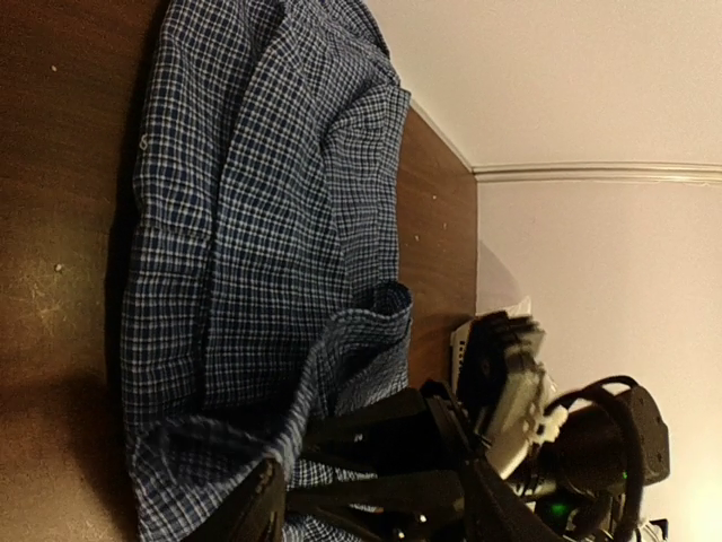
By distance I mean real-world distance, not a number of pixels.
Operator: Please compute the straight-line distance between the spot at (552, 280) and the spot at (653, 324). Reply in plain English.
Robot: My estimate is 238 mm.
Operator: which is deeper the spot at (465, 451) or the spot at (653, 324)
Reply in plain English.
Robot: The spot at (653, 324) is more distant.
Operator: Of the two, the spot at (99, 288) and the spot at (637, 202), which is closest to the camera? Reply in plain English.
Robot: The spot at (99, 288), it seems.
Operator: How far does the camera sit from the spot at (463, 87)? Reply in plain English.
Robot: I'd say 435 mm.
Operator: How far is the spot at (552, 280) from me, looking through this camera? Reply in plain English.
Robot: Roughly 720 mm.
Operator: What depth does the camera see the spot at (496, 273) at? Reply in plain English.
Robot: 757 mm.
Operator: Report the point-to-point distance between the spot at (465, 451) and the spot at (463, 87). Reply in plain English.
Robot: Close to 429 mm.
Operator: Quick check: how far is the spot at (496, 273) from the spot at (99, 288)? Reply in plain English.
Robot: Just about 727 mm.
